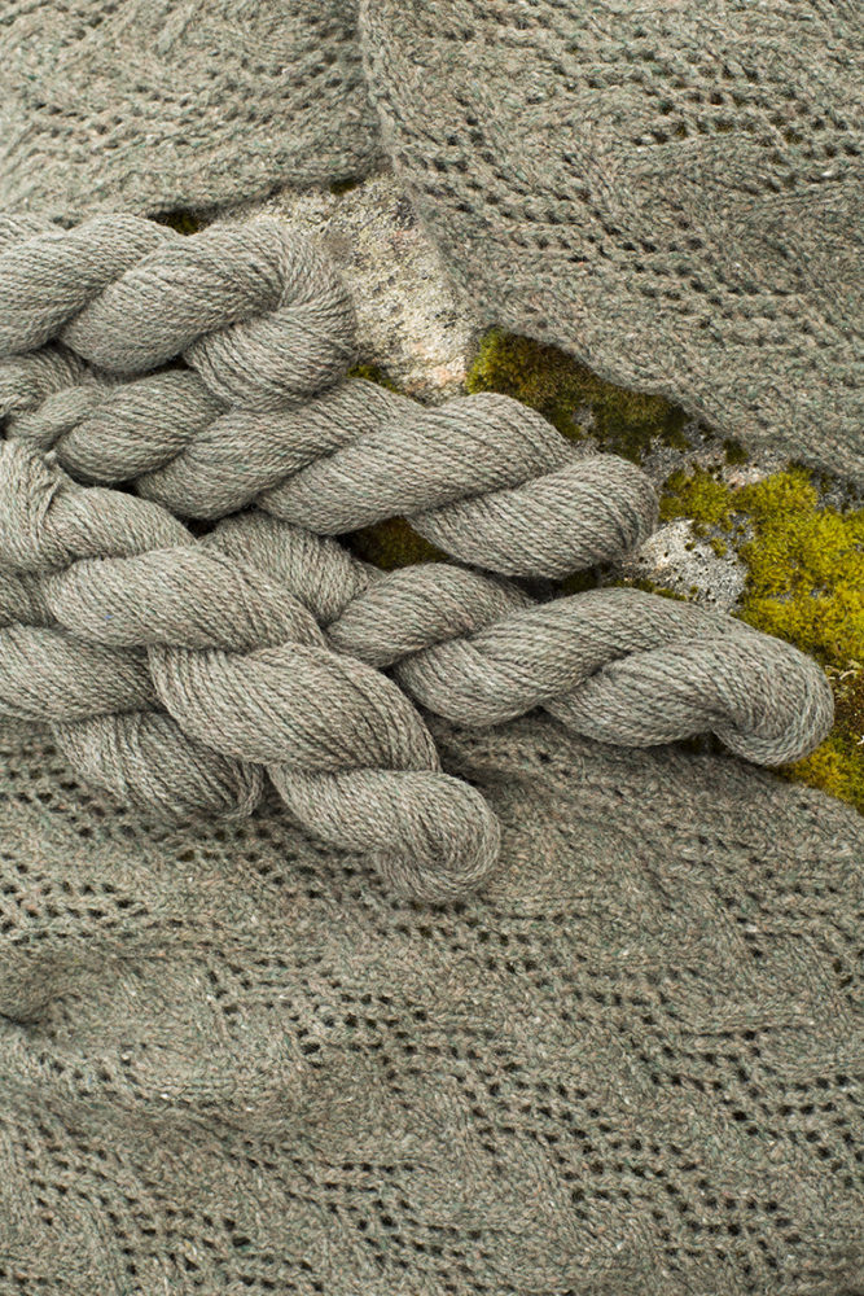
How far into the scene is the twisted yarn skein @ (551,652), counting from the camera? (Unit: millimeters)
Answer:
479
